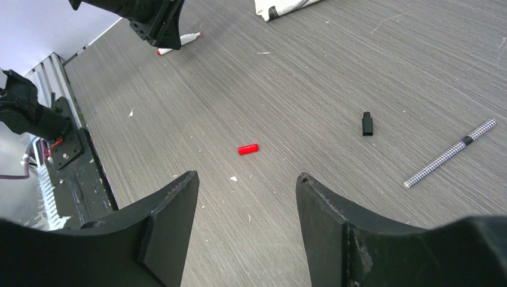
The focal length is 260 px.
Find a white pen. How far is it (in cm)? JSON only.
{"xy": [187, 38], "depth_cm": 55.5}
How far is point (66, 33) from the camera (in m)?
0.71
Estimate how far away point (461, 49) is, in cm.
36.0
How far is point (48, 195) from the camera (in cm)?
50.5
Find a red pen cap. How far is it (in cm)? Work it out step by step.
Pixel: (249, 149)
Opposite edges: (238, 151), (258, 147)
Span in pixels = sqrt((258 - 238)^2 + (151 - 147)^2) = 20 px
Actual span: about 3.2 cm
Distance = focal length * actual span / span in pixels = 260 * 3.2 / 20 = 41.6 cm
